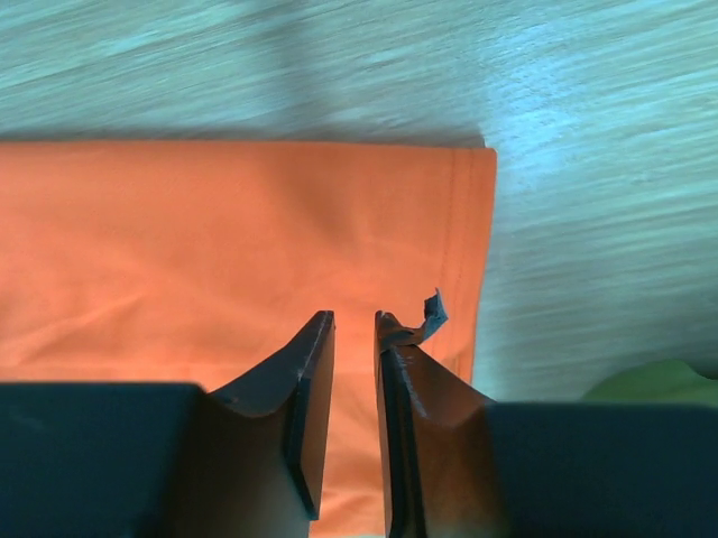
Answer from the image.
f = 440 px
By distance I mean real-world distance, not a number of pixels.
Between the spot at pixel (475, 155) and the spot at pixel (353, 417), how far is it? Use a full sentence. As the crow flies, the spot at pixel (353, 417) to the spot at pixel (475, 155) is 17.4 cm.
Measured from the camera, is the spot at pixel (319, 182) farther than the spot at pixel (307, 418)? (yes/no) yes
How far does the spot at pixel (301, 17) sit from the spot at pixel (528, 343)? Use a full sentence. A string stretched from the spot at pixel (528, 343) to the spot at pixel (301, 17) would measure 18.7 cm.
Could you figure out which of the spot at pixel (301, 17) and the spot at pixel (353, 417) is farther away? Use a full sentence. Of the two, the spot at pixel (301, 17) and the spot at pixel (353, 417), the farther is the spot at pixel (353, 417).
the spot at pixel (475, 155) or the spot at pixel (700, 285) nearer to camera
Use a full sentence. From the camera's viewpoint, the closer of the spot at pixel (475, 155) and the spot at pixel (700, 285) is the spot at pixel (475, 155).
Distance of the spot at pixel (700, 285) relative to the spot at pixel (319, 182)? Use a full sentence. The segment joining the spot at pixel (319, 182) and the spot at pixel (700, 285) has a length of 18.7 cm.
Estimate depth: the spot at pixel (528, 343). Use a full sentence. The camera is separated from the spot at pixel (528, 343) by 23.2 cm.
